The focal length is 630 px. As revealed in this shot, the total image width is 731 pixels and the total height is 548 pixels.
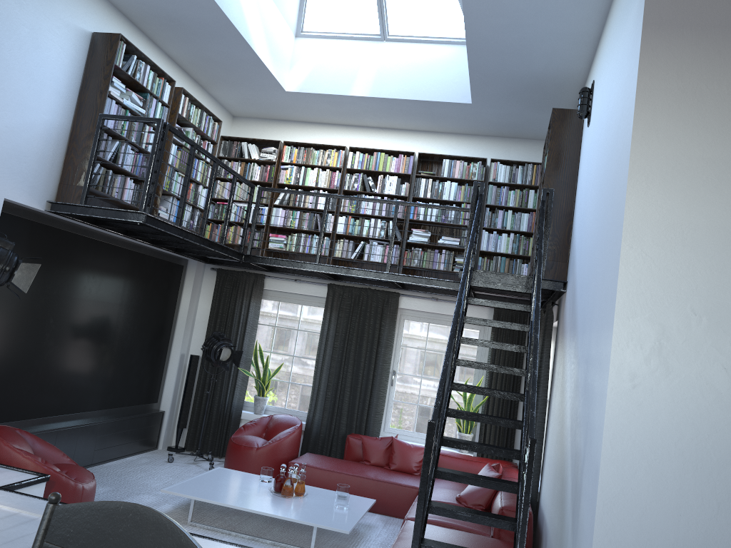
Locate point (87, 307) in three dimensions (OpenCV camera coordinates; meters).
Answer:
(-2.82, 0.60, 6.41)

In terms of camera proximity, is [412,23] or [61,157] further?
[412,23]

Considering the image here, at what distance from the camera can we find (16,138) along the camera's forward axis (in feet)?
16.8

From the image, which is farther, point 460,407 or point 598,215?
point 460,407

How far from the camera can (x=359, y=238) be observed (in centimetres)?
806

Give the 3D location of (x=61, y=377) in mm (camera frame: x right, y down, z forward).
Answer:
(-2958, 1255, 6145)

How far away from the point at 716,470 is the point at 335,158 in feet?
19.8

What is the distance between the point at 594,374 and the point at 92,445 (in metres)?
5.38

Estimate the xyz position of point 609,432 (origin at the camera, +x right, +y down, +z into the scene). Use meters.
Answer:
(1.15, 0.87, 2.99)

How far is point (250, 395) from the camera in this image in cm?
829

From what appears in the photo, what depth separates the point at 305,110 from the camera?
26.9 ft

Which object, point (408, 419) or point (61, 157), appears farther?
point (408, 419)

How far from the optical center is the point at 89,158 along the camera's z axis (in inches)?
221

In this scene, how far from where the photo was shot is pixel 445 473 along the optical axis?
400 centimetres

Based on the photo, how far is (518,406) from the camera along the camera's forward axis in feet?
24.5

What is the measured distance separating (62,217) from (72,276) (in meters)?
0.68

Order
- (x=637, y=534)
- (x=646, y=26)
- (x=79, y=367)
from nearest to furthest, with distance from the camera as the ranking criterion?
(x=637, y=534) < (x=646, y=26) < (x=79, y=367)

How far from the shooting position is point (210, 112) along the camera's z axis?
759 cm

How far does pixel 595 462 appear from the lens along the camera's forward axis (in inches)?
122

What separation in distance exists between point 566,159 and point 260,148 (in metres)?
4.39

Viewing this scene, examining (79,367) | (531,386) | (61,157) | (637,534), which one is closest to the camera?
(637,534)

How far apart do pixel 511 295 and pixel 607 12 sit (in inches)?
118

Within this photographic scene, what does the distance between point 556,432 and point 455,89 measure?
13.0 ft
